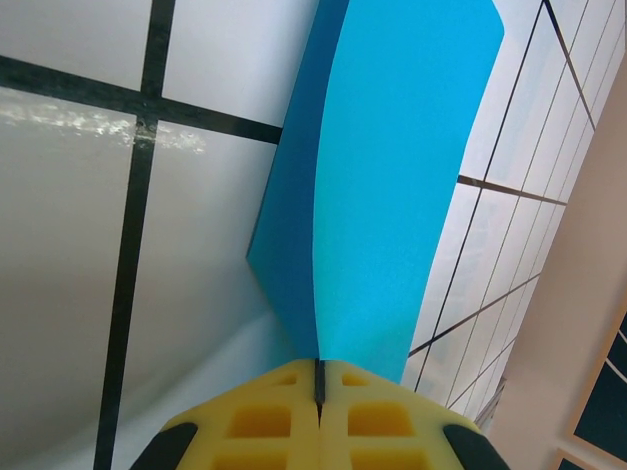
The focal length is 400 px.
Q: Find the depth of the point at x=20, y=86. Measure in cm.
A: around 5.5cm
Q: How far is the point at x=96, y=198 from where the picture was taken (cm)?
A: around 6.7cm
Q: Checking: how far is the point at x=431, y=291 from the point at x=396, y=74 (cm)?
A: around 13.9cm
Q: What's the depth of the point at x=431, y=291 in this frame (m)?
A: around 0.216m
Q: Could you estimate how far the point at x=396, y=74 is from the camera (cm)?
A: around 10.7cm
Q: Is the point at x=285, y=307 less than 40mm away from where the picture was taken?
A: no
